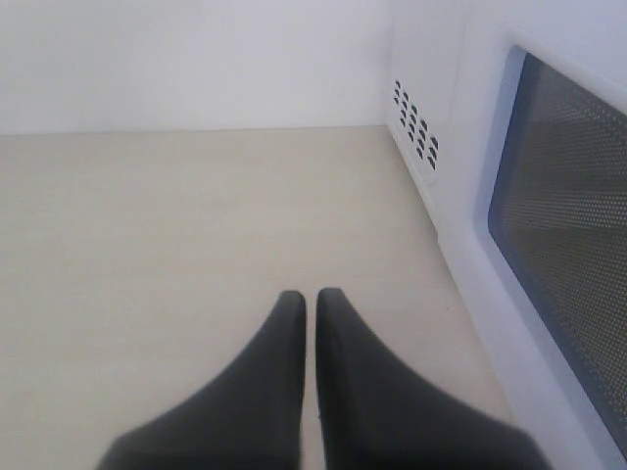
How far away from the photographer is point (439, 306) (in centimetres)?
37.3

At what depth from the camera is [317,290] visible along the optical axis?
389mm

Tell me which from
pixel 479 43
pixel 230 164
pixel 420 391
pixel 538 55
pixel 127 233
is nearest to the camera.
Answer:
pixel 420 391

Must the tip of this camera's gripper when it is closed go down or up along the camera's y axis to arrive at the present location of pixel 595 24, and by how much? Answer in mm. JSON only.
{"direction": "up", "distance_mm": 109}

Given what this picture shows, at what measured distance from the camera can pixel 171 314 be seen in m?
0.367

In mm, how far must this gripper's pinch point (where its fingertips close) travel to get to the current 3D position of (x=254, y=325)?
248

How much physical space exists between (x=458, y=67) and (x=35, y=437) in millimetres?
360

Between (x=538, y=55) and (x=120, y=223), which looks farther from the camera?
(x=120, y=223)

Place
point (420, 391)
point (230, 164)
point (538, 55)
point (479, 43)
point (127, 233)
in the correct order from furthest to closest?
1. point (230, 164)
2. point (127, 233)
3. point (479, 43)
4. point (538, 55)
5. point (420, 391)

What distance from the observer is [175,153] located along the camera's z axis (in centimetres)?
59.6

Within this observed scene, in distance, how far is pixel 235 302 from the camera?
379 mm

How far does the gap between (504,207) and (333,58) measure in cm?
35.7

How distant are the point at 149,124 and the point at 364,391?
0.616m

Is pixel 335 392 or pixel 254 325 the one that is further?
pixel 254 325

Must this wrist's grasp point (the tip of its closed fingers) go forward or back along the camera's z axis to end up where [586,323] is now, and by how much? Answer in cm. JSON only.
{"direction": "forward", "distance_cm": 10.6}

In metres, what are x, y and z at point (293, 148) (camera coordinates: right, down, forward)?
(-0.023, -0.082, 0.609)

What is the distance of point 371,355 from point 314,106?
1.859 feet

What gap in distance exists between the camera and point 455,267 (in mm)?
365

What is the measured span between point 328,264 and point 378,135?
0.278 meters

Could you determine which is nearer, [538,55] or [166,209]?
[538,55]

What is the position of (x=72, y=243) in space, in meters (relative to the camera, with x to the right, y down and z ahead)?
(-0.218, 0.027, 0.443)

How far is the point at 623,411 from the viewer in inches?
8.21

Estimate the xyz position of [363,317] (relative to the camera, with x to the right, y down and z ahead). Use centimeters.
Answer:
(4.0, 7.9, 36.5)

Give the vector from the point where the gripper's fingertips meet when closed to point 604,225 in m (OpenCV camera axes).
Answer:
(0.125, -0.027, 0.091)

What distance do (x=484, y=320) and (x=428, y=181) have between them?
0.492 feet

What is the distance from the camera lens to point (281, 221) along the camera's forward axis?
47.2cm

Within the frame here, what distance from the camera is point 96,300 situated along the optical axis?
380 millimetres
